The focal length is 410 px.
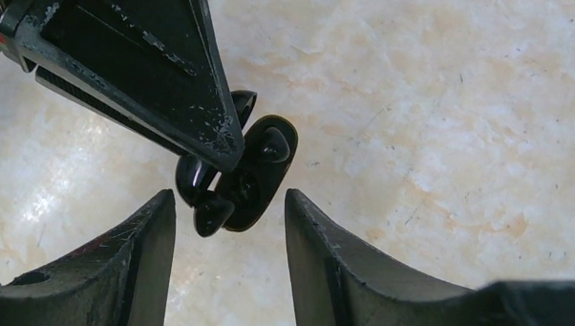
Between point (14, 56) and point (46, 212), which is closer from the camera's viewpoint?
point (14, 56)

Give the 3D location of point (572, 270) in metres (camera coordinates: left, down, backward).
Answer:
(-0.218, 0.082, -0.347)

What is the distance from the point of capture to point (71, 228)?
12.49 inches

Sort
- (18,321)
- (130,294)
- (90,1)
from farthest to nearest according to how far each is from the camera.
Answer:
(90,1) → (130,294) → (18,321)

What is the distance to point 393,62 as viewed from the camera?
357 mm

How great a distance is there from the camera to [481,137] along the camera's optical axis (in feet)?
1.165

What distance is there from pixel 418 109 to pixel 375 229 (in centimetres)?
10.6

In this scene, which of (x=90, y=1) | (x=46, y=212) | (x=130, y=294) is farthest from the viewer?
(x=46, y=212)

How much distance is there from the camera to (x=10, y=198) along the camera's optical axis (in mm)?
316

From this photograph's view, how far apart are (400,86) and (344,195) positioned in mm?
104

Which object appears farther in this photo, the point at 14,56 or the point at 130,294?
the point at 14,56

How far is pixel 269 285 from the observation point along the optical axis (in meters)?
0.326

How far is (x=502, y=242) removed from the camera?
1.133ft

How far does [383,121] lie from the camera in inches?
13.77

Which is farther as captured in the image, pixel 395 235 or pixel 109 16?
pixel 395 235

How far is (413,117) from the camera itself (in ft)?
1.155

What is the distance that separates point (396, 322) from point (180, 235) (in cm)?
29.4

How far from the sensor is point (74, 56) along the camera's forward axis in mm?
114

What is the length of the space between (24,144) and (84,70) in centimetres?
26.0

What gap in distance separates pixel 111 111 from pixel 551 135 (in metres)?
0.350

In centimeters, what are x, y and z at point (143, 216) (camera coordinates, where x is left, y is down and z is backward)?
(3.9, 1.4, -10.9)

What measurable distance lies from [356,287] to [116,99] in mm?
94

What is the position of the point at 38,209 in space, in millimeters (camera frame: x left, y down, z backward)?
(202, 39, -317)
